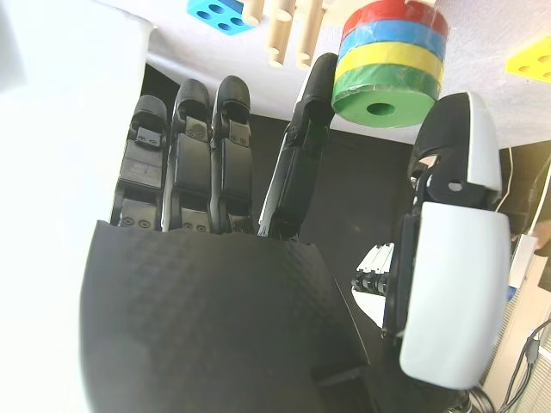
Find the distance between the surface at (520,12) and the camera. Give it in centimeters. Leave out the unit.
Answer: 16.0
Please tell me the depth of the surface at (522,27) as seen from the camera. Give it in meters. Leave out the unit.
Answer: 0.172
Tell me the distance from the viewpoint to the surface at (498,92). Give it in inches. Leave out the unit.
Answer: 10.9
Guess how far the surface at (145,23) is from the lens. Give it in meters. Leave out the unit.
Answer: 0.284
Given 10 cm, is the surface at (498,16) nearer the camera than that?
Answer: no
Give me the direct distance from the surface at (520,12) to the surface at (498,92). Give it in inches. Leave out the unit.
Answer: 5.4
